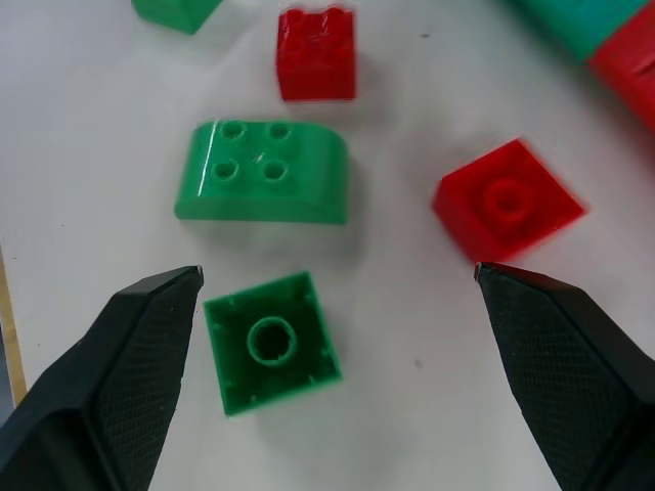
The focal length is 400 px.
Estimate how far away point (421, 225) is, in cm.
15.6
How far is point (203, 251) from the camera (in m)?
0.157
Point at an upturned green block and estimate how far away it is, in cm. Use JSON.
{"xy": [270, 343], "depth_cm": 12.0}
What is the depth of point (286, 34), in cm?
16.1
